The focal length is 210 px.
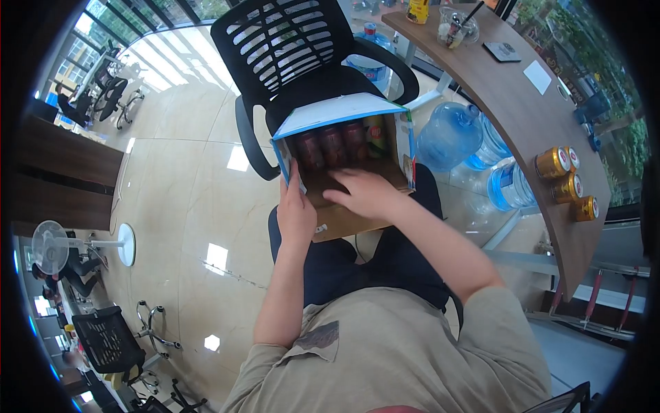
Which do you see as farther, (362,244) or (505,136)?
(362,244)

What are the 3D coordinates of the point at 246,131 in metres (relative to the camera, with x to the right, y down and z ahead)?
(-0.275, -0.240, 0.585)

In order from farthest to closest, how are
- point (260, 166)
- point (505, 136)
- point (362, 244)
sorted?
1. point (362, 244)
2. point (260, 166)
3. point (505, 136)

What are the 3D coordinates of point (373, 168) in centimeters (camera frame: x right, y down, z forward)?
(11.1, -11.7, 58.7)

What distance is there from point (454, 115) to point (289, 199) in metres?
0.733

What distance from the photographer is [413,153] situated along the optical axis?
390mm

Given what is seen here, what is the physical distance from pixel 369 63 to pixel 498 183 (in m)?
0.957

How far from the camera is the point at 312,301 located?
1.609 feet

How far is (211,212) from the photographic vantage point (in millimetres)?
1204

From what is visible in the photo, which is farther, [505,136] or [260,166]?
[260,166]

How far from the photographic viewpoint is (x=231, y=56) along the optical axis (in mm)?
476

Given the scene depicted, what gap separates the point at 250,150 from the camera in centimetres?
57.9

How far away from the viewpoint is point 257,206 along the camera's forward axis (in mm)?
1192

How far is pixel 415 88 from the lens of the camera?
0.590m

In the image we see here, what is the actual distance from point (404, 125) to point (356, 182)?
0.148m

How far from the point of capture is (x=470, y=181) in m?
1.130

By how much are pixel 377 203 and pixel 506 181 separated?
942 mm

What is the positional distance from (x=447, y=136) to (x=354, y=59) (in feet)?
1.971

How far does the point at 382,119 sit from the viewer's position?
0.520 meters

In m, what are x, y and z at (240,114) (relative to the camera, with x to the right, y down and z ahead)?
(-0.315, -0.317, 0.605)

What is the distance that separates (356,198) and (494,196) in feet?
3.528

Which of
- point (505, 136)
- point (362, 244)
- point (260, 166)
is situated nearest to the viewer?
point (505, 136)

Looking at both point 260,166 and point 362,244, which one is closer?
point 260,166
